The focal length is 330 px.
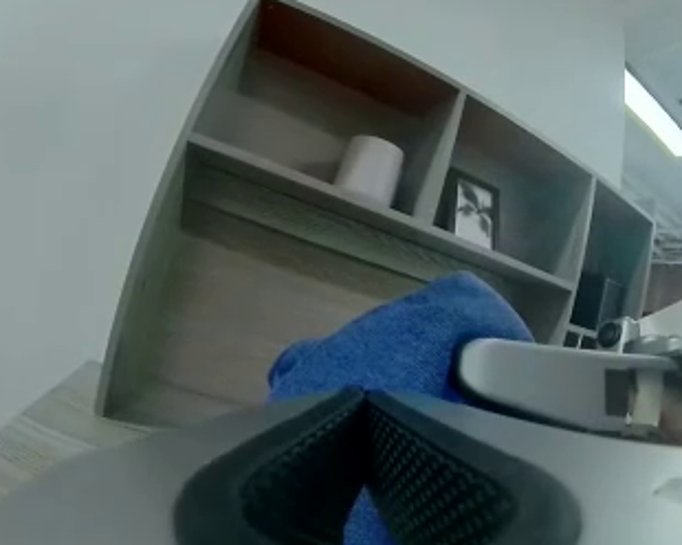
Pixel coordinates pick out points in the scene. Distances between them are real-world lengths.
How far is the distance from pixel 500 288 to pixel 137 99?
72.2 cm

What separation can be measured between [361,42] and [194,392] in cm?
56.4

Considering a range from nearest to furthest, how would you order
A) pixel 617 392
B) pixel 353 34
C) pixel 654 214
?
pixel 617 392, pixel 353 34, pixel 654 214

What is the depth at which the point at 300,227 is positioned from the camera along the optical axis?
1.611 ft

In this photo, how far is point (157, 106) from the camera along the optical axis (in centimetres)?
46.0

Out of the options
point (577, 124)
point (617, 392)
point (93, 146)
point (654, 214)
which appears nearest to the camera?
point (617, 392)

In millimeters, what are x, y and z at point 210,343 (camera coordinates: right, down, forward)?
(-197, 110, 487)

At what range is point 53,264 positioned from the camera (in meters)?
0.435

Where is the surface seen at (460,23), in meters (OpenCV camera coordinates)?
(0.263, -0.545, 0.580)

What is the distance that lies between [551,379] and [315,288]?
42.2cm

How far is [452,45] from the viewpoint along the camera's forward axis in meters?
0.578

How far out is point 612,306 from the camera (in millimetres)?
590

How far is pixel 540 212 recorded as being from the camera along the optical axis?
603mm

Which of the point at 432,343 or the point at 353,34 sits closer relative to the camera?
the point at 432,343

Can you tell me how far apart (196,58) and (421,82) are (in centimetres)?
37.6

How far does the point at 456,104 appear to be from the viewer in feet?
1.353

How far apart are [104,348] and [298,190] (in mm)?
394

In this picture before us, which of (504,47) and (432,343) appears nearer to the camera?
(432,343)

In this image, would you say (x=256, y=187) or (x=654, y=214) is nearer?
(x=256, y=187)

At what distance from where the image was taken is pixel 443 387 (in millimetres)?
134

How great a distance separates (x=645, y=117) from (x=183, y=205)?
2.616m

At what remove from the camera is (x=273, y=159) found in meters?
0.487

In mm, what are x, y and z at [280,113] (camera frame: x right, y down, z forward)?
(-98, -250, 481)
